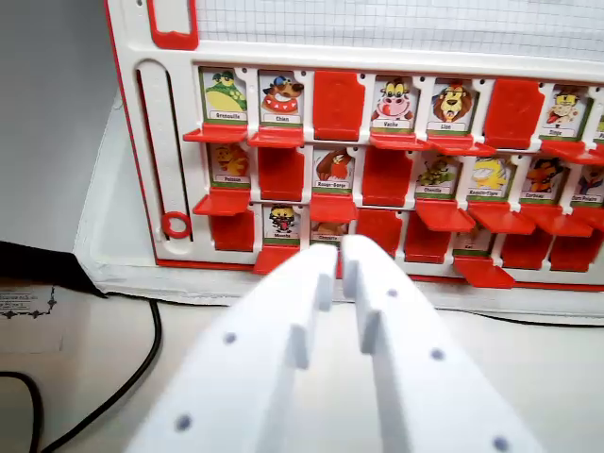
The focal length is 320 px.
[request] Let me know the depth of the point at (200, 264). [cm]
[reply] 23.0
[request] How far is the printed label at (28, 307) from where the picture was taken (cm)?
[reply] 23.5
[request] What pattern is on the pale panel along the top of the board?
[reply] A fine grid
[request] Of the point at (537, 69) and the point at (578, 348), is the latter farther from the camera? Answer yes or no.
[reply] Yes
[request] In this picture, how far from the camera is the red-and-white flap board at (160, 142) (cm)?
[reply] 19.4
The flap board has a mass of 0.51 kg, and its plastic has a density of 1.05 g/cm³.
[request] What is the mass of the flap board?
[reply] 0.51 kg
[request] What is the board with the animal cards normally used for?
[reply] Playing a children's game
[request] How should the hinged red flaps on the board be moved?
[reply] Tilt them gently on their hinges
